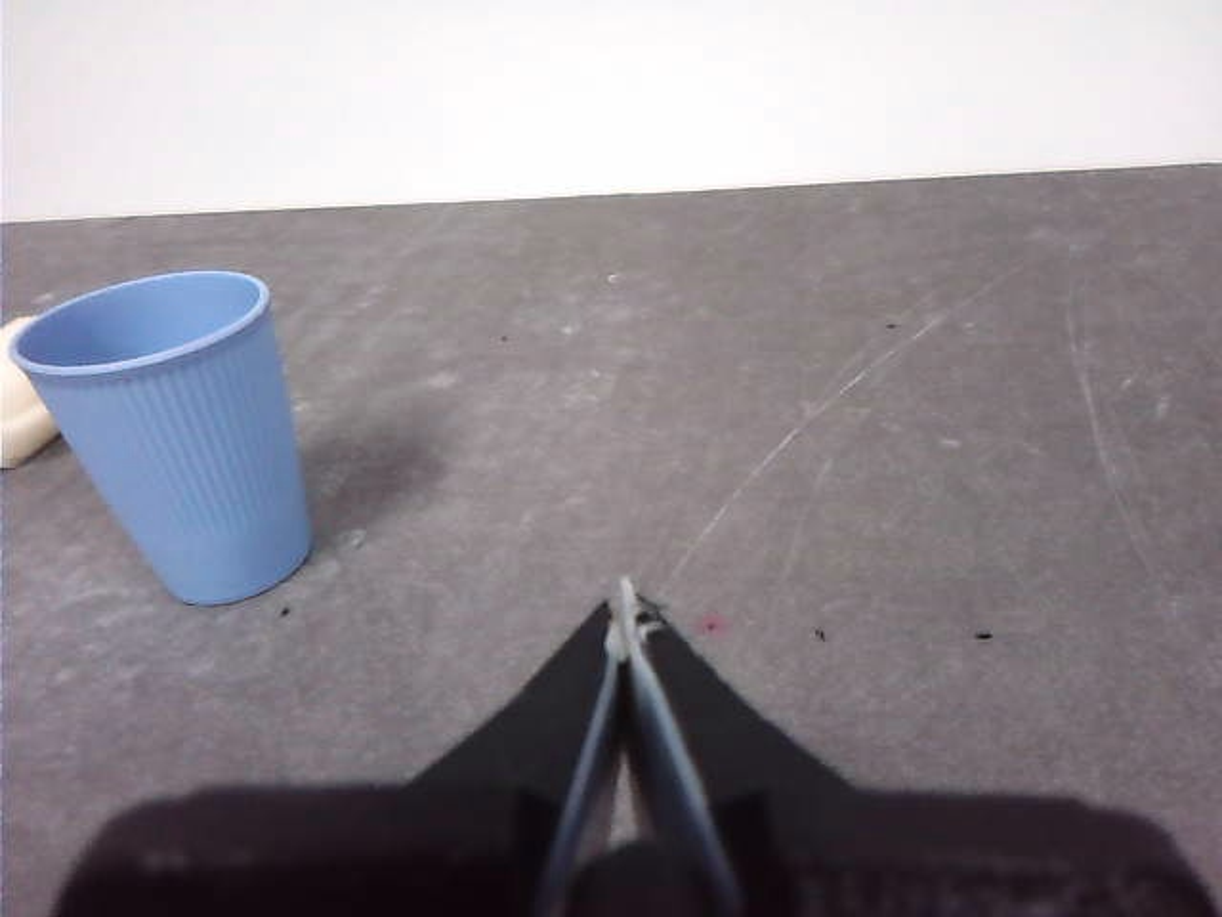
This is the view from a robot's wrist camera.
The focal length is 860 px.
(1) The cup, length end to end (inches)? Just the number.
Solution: 4.7
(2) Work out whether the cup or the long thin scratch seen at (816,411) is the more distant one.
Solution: long thin scratch
